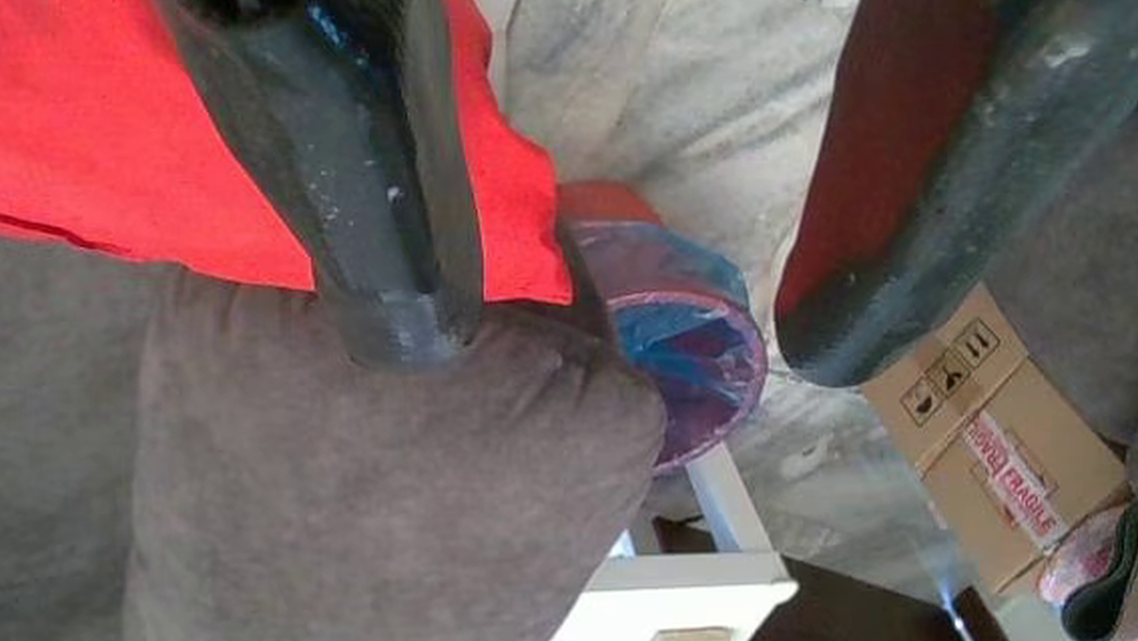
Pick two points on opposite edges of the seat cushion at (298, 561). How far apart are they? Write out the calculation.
Real size ≈ 27.2 cm
Endpoints: (135, 545), (580, 590)
Size in pixels = sqrt((580 - 135)^2 + (590 - 545)^2) = 447 px
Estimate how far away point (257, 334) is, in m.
0.353
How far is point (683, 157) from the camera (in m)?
0.921
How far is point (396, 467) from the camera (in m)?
0.364
